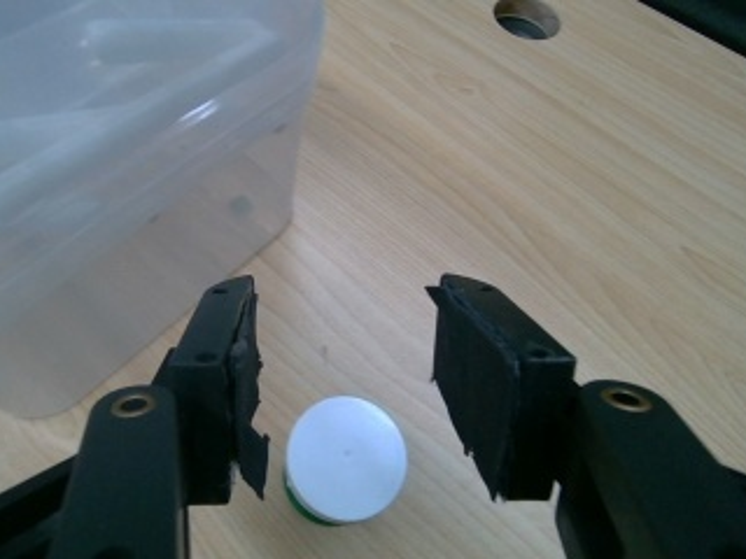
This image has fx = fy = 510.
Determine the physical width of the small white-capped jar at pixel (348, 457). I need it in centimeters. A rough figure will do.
~4 cm

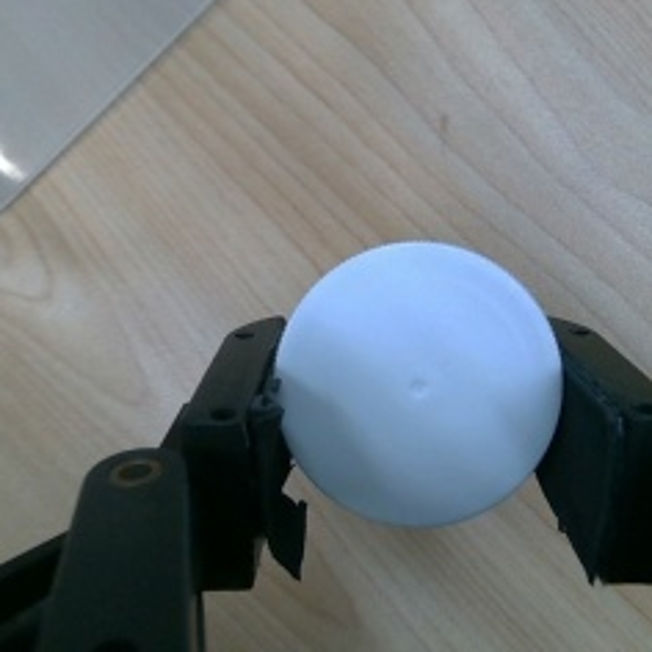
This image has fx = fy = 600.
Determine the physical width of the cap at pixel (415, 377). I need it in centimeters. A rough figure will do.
~4 cm

